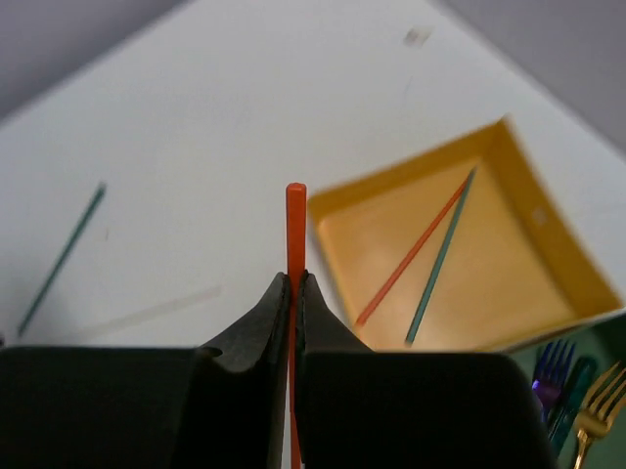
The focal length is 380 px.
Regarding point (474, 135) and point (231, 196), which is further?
point (231, 196)

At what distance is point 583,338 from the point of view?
0.330 metres

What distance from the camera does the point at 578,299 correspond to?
33.0 centimetres

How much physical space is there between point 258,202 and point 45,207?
26.6 cm

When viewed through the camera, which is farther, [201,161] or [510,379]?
[201,161]

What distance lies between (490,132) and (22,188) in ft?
1.776

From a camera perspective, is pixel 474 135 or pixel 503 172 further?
pixel 503 172

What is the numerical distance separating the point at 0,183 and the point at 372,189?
1.522ft

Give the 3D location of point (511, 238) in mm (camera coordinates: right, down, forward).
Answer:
(190, -1, 366)

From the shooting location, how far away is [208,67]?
48.5 centimetres

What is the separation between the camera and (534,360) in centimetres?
33.2

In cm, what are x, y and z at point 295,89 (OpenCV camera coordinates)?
(-2.1, -18.0, 45.5)

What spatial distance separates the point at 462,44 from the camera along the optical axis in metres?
0.441

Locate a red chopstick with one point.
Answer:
[295,235]

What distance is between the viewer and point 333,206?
0.390 meters

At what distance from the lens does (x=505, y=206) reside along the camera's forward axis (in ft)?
1.235

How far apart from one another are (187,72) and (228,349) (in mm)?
497

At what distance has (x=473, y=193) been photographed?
15.13 inches
